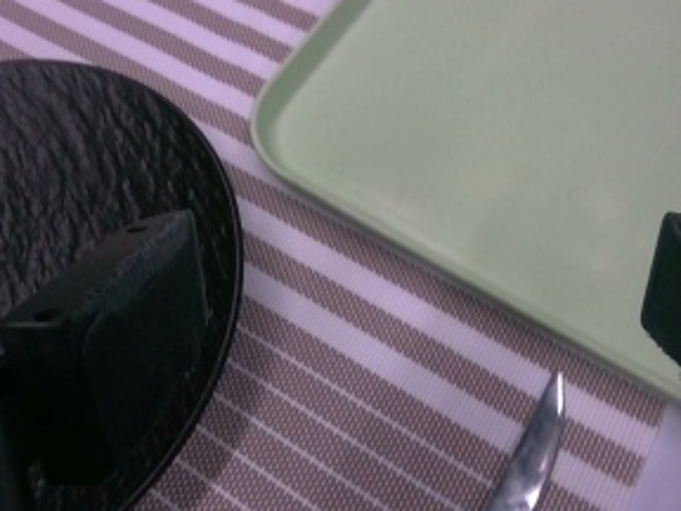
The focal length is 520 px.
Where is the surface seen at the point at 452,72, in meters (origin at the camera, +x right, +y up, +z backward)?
(0.053, 0.086, -0.238)

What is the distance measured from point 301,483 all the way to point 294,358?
0.146ft

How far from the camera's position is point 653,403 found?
17.7 cm

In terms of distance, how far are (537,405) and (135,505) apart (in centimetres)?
14.7

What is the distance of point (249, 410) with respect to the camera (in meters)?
0.194

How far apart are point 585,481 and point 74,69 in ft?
0.877

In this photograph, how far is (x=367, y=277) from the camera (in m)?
0.208

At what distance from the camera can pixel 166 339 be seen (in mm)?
82

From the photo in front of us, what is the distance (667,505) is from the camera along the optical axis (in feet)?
0.539

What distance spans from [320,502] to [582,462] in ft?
0.306

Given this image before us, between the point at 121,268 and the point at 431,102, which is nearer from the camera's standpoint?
the point at 121,268

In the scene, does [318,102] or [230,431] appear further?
[318,102]

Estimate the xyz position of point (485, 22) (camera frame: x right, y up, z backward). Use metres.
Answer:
(0.072, 0.115, -0.246)

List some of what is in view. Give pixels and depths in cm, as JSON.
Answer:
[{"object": "plate", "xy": [15, 209], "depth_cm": 22.6}, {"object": "tray", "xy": [599, 126], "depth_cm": 21.9}, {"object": "knife blade", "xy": [530, 469], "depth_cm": 17.3}]

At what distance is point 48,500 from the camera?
0.177m

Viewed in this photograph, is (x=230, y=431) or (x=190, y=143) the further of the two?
(x=190, y=143)

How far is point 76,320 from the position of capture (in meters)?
0.064

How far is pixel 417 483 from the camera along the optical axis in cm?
17.8
